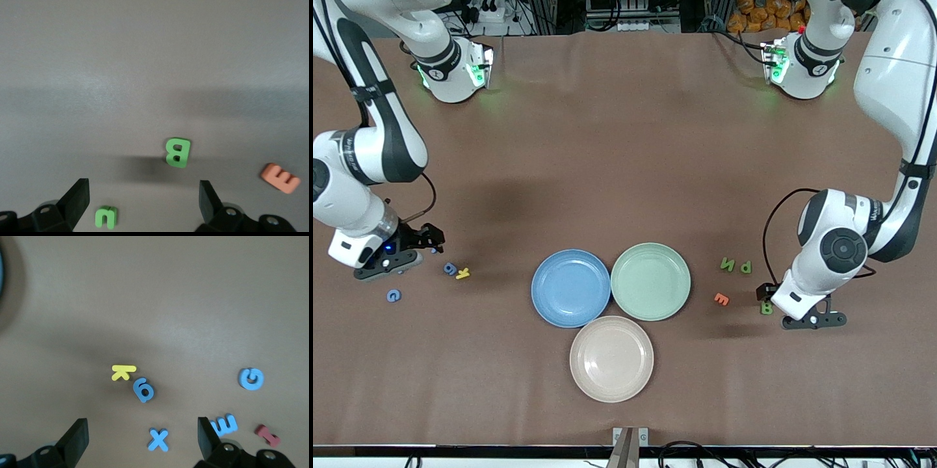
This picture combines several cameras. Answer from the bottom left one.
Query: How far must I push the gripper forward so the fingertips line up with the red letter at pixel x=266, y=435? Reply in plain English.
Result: Roughly 9.1 centimetres ahead of the tips.
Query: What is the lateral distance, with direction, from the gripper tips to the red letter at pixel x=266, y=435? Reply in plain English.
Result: Approximately 17.0 centimetres right.
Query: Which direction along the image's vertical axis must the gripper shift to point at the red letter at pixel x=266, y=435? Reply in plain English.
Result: The gripper should go down.
